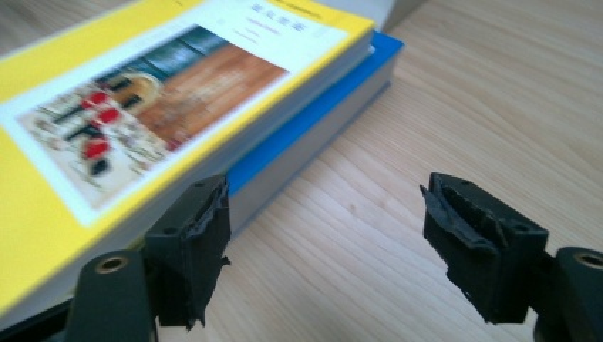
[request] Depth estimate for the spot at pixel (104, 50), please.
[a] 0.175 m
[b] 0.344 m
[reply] a
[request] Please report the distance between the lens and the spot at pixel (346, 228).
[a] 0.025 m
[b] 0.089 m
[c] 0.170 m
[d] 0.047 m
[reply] c
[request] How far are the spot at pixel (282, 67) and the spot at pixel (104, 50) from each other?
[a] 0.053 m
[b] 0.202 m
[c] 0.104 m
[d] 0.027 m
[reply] c
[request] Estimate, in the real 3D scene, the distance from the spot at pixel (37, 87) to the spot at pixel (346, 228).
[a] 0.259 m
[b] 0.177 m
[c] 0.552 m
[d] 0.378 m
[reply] b
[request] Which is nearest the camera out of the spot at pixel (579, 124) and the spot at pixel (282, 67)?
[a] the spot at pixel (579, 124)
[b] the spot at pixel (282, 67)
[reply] b
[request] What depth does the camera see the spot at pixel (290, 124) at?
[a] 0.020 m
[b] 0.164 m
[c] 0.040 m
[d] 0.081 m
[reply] b
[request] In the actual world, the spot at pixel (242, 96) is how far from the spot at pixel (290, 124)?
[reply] 0.029 m
